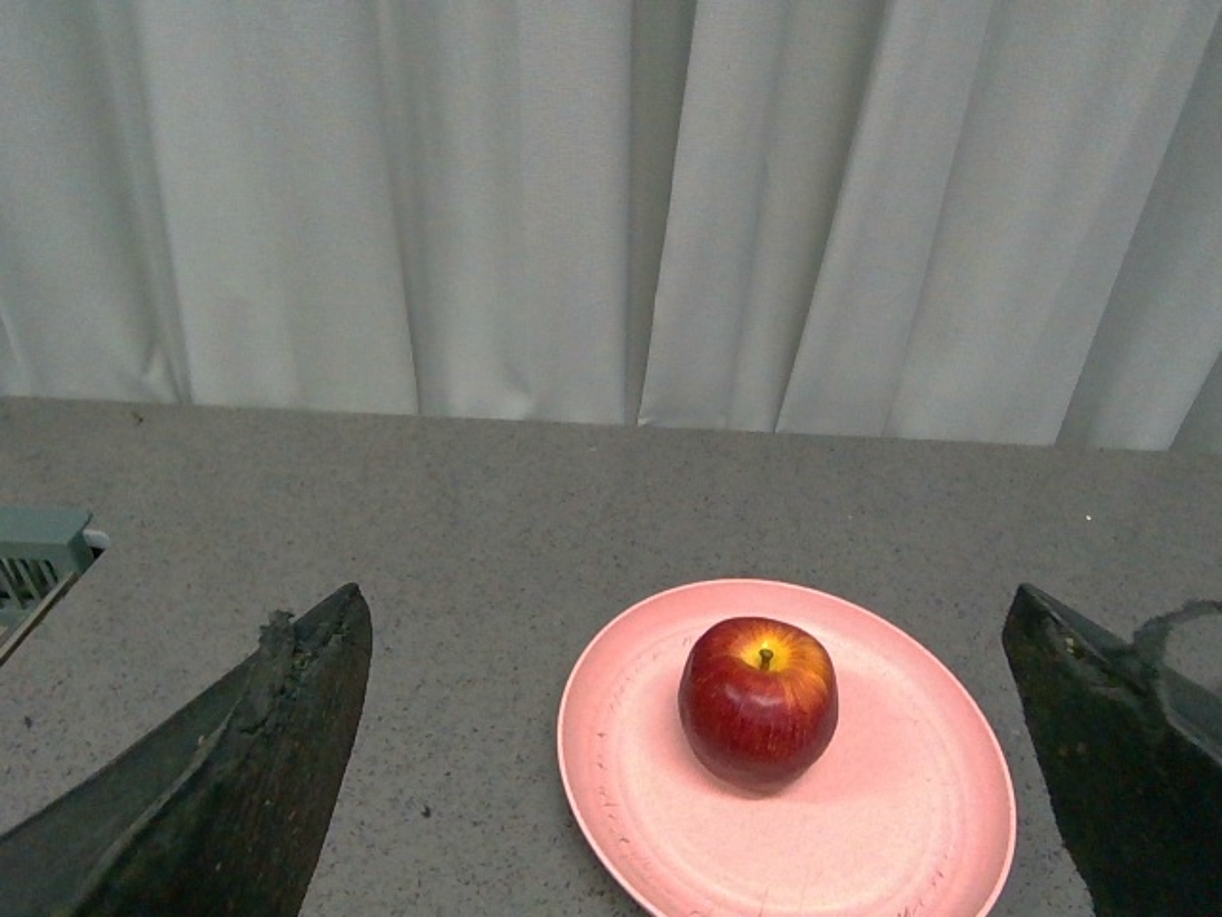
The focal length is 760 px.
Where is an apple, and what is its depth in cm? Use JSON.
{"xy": [758, 702], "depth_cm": 34.9}
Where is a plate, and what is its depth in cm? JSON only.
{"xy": [898, 805], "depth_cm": 38.4}
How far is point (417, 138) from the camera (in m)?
0.584
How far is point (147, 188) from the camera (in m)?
0.603
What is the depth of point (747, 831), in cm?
36.9
